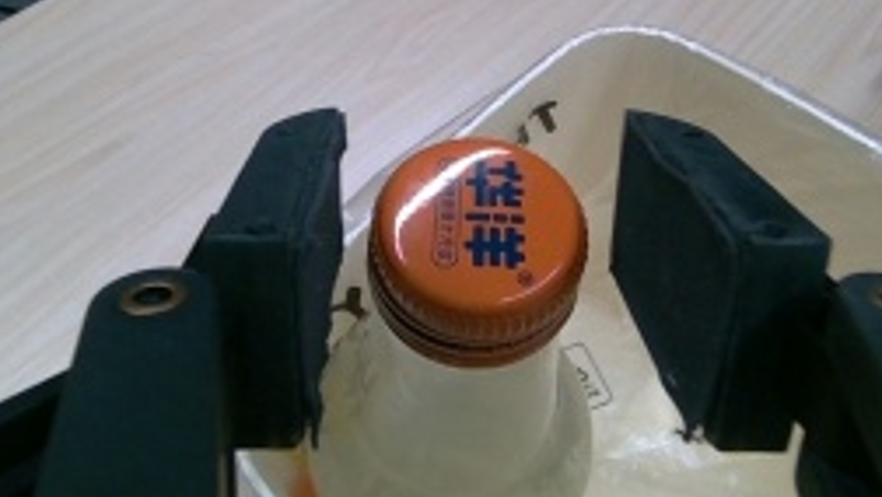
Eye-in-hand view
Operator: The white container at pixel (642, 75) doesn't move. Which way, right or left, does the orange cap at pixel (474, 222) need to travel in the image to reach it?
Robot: Right.
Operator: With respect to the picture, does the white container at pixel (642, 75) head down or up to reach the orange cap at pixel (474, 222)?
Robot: Down.
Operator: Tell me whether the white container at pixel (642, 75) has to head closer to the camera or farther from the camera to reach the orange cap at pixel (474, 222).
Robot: Closer.
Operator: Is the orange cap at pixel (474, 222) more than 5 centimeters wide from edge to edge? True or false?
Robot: False.
